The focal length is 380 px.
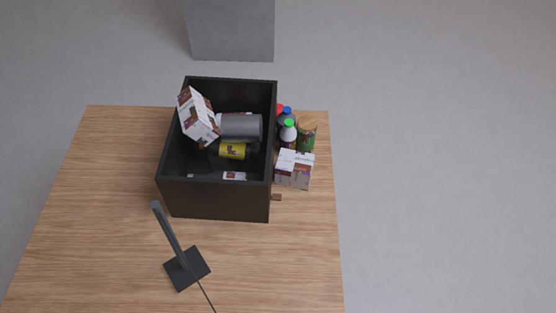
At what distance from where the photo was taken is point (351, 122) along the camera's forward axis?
2.29 m

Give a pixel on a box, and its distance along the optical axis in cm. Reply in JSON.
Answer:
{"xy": [294, 169], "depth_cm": 116.4}

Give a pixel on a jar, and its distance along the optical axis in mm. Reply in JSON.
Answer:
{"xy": [306, 133], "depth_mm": 1218}

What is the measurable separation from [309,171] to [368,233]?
33.34 inches

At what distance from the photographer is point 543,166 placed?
2120 mm

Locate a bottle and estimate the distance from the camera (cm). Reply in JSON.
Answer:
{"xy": [228, 149], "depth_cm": 116.5}

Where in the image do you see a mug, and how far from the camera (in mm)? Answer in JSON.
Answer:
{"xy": [241, 128], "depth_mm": 1102}

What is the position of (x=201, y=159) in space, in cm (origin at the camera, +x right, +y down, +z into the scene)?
(-26.1, 1.0, 129.3)

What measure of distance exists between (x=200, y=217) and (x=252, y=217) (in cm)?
16.1

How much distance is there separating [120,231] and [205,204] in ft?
0.93

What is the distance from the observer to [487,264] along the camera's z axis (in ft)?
5.82

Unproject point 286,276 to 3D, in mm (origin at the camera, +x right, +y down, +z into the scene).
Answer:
(24, 339, 1063)

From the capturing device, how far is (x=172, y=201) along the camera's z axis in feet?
3.54

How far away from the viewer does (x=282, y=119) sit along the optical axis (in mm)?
1253

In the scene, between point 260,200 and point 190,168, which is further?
point 190,168

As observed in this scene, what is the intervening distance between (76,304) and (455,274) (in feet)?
5.09

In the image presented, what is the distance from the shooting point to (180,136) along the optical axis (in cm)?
116.6

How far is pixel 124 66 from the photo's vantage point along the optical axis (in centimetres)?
254.0

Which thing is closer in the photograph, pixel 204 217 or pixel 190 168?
pixel 204 217

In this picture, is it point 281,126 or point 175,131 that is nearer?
point 175,131

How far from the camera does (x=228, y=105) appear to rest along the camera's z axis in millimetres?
1307
